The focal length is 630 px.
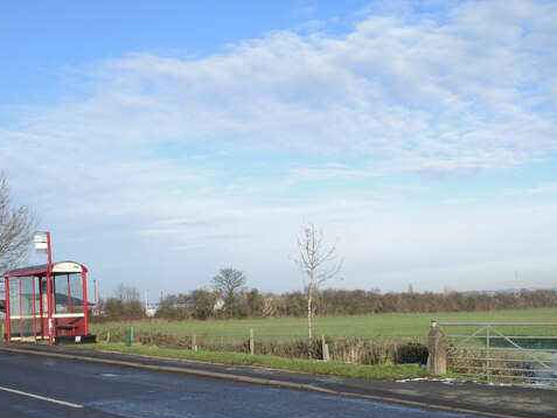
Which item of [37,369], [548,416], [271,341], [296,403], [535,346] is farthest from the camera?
[535,346]

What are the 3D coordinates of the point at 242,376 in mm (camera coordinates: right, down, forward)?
(-830, 3943, 15006)

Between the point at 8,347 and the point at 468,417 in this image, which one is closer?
the point at 468,417

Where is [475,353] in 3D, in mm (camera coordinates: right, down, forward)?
(7200, 5261, 22557)

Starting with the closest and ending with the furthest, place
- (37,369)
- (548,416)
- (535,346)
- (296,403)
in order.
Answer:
(548,416)
(296,403)
(37,369)
(535,346)

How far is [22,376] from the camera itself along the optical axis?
1636cm

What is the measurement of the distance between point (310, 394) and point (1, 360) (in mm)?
13057

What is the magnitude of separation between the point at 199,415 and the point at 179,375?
20.4 ft

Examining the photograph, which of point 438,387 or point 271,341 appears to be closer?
point 438,387

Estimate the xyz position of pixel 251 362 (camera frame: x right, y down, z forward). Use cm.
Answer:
(-72, 427, 1770)

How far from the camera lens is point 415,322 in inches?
2286

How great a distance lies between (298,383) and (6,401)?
5.67 meters

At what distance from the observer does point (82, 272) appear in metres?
26.7

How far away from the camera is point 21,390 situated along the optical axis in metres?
13.7

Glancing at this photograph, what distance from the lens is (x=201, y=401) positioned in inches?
466

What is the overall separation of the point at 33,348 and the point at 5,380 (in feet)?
31.9

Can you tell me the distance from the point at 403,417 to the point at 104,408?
16.9 ft

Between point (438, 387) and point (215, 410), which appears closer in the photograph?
point (215, 410)

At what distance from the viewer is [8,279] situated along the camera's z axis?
2831cm

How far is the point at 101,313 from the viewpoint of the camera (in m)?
70.5

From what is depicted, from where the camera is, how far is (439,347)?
1437cm

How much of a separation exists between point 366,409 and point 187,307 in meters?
63.2

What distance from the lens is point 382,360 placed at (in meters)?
19.8
